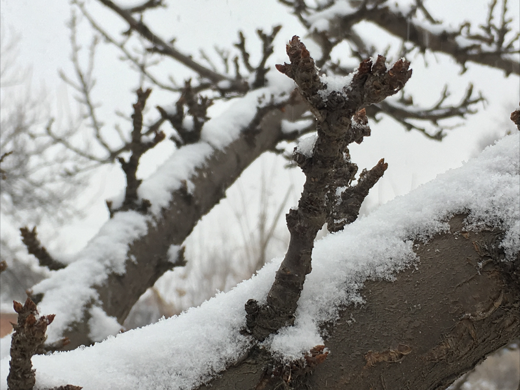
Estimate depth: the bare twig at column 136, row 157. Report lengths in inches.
The bare twig at column 136, row 157 lies at roughly 14.9 inches from the camera.
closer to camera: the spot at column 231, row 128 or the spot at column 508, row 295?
Of the spot at column 231, row 128 and the spot at column 508, row 295, the camera is closer to the spot at column 508, row 295.
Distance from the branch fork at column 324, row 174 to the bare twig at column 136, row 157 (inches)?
The bare twig at column 136, row 157 and the branch fork at column 324, row 174 are 9.4 inches apart.
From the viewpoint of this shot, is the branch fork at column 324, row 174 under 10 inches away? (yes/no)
Yes.
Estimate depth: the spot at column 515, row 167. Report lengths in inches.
The spot at column 515, row 167 is at a depth of 7.6 inches.
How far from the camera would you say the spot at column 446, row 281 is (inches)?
From the lens, the spot at column 446, row 281 is about 7.3 inches away.
